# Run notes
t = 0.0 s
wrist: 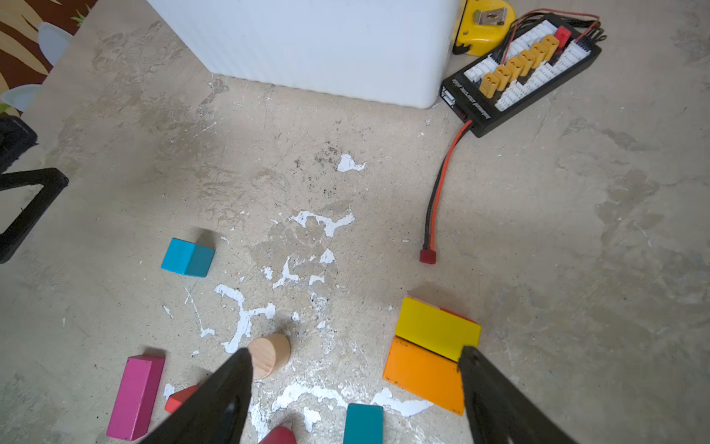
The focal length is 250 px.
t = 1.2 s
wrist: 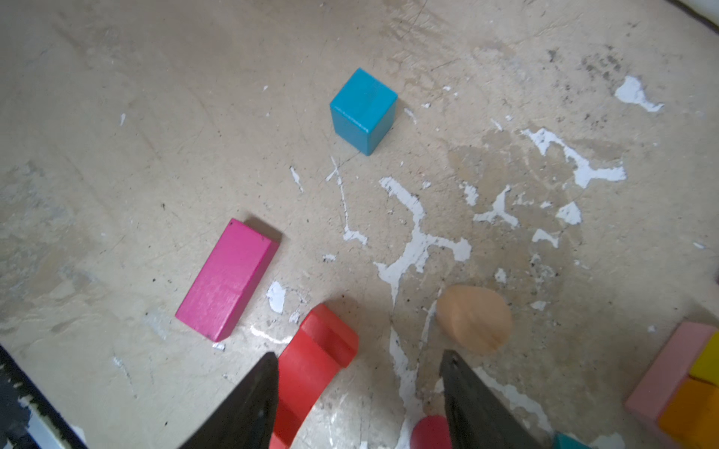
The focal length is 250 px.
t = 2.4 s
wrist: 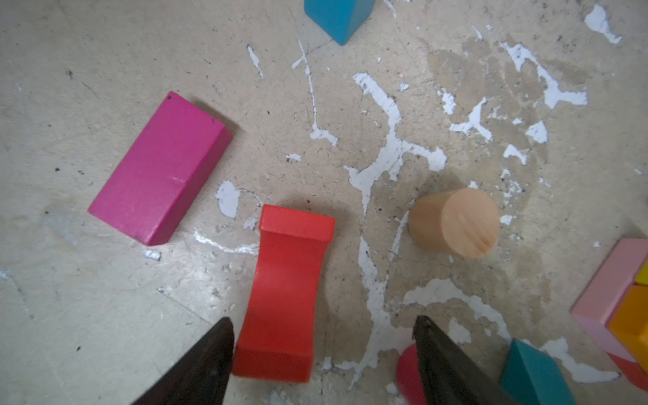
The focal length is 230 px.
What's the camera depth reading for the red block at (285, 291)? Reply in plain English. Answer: 95 millimeters, roughly.
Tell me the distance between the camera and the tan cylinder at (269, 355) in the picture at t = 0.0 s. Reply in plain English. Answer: The tan cylinder at (269, 355) in the picture at t = 0.0 s sits about 203 millimeters away.
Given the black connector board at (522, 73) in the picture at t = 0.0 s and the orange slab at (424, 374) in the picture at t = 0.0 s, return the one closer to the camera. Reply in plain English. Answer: The orange slab is closer.
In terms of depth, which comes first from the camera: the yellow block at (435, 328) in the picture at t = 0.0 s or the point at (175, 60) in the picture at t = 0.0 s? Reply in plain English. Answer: Should be the yellow block at (435, 328) in the picture at t = 0.0 s.
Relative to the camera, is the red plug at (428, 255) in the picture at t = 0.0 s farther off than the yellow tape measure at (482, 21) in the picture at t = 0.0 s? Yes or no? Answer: No
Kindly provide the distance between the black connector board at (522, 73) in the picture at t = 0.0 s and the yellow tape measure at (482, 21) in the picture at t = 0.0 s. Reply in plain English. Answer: Somewhere around 73 millimeters.
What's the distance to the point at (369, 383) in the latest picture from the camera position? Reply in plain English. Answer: Depth: 117 millimeters.
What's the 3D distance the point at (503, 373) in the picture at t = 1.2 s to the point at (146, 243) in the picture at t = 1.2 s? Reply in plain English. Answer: 233 millimeters
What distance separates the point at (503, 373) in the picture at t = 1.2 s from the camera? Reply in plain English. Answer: About 146 millimeters from the camera.
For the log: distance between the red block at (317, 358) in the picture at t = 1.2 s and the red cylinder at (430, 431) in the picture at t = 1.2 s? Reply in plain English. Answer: Approximately 72 millimeters.
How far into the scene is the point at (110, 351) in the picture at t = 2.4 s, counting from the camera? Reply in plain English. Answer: It's roughly 104 millimeters from the lens.
